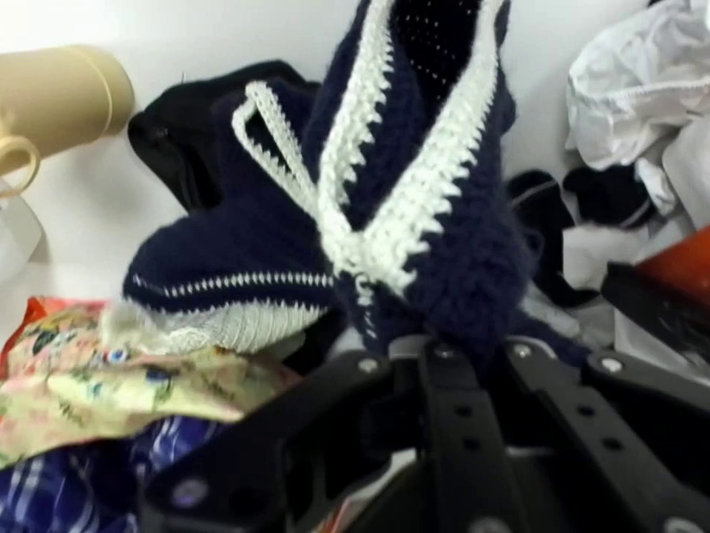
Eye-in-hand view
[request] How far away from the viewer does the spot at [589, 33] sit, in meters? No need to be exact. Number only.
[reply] 0.50
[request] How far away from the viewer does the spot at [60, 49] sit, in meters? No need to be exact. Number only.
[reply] 0.50
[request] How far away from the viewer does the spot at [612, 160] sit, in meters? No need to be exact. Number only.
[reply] 0.49
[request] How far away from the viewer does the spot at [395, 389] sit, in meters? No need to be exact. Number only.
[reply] 0.12
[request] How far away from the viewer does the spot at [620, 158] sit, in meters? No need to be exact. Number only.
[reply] 0.49
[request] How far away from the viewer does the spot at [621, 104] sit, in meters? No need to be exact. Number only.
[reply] 0.46
